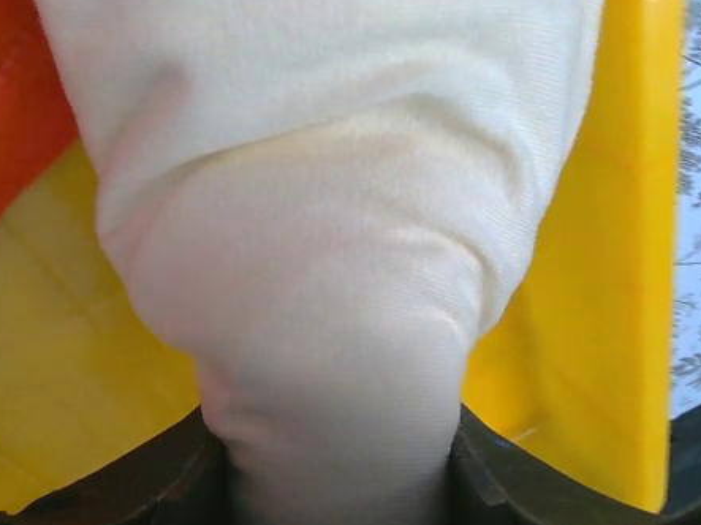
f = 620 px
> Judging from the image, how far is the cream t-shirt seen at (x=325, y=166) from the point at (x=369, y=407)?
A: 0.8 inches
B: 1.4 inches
B
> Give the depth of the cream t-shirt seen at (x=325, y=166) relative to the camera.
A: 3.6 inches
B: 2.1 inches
A
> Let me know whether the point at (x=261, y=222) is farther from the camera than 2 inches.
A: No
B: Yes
B
